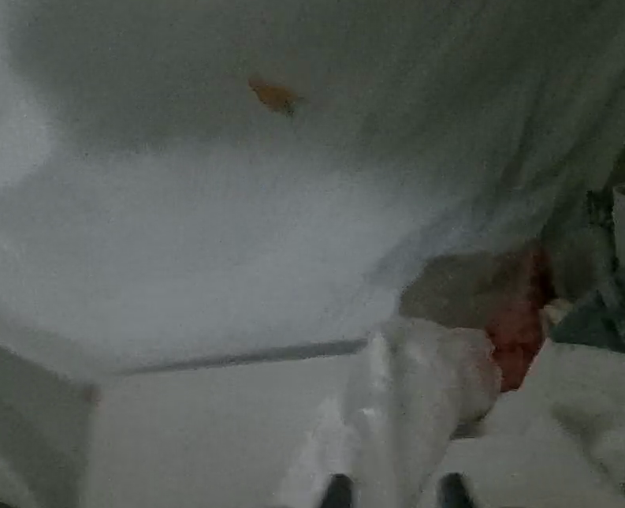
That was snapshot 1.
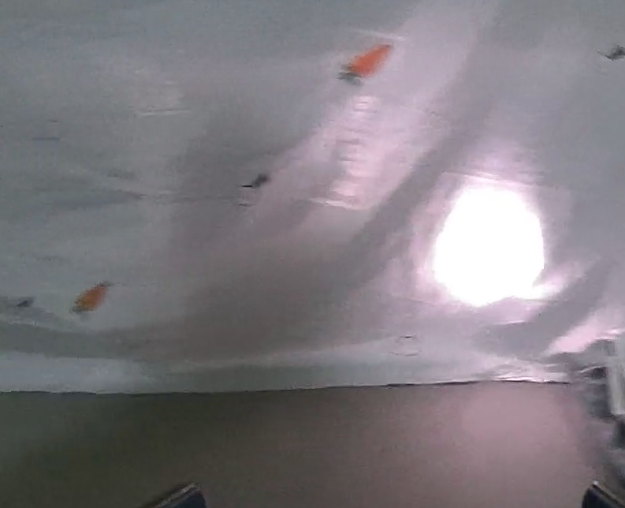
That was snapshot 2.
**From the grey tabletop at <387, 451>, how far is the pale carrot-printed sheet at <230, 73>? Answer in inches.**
19.1

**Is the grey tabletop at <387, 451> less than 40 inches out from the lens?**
yep

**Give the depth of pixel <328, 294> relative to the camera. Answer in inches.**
29.0

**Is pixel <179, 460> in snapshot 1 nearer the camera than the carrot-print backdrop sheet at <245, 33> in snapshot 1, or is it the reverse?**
carrot-print backdrop sheet at <245, 33> in snapshot 1

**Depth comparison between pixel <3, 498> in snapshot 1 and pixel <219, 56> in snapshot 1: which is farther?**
pixel <3, 498> in snapshot 1

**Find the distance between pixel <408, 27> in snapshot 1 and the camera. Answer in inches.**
16.6

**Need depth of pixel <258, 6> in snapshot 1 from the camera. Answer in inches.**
16.1

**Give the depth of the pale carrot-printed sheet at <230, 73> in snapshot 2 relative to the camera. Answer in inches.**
27.5

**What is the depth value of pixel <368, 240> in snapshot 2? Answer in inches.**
28.1

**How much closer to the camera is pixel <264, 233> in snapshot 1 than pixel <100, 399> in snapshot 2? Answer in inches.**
6.0

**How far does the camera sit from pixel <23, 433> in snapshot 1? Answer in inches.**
25.9

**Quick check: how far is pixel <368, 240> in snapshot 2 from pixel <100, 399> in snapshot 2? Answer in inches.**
17.5

